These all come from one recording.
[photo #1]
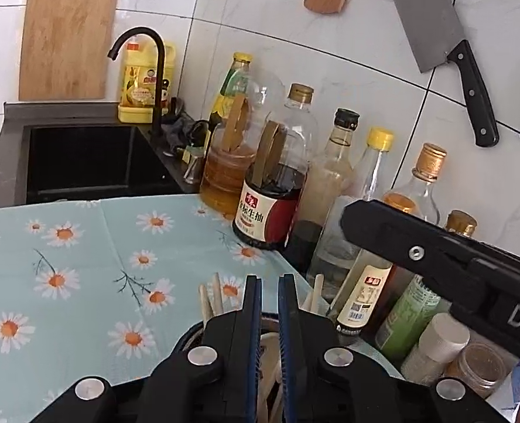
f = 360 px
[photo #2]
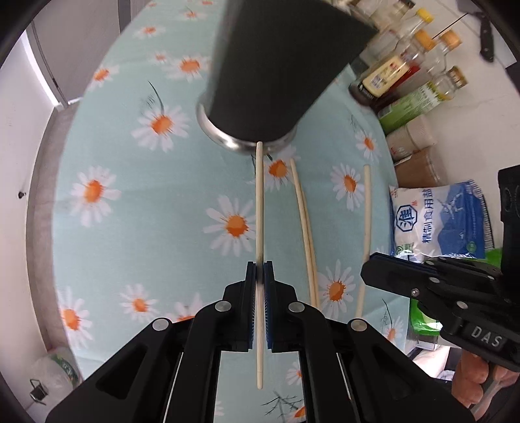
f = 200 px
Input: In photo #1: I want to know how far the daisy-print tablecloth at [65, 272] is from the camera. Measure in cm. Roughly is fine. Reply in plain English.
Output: The camera is 42 cm from the daisy-print tablecloth at [65, 272].
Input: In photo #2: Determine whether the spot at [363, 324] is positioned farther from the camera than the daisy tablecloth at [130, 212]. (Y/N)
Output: N.
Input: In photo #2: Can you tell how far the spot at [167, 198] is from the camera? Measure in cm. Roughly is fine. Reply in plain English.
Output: Estimated at 17 cm.
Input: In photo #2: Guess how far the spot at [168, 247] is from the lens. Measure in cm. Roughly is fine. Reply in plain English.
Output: It's about 16 cm away.
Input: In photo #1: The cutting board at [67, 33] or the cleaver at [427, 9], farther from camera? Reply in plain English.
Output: The cutting board.
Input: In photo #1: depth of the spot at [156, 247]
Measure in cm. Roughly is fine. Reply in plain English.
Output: The camera is 52 cm from the spot at [156, 247].
